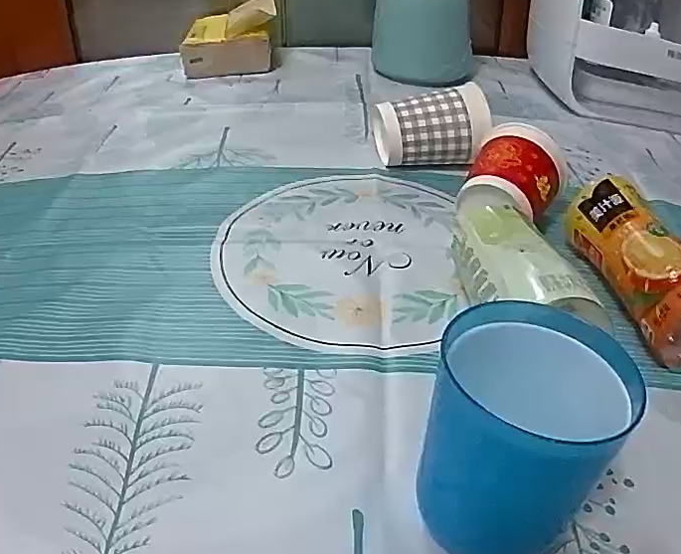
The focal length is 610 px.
distance camera to pixel (600,219):
0.37 m
depth to pixel (341,97):
0.64 m
camera depth of pixel (104,531):
0.24 m
camera depth of pixel (187,66):
0.69 m
distance from camera to pixel (23,43):
0.79 m
viewer distance to pixel (490,140):
0.44 m
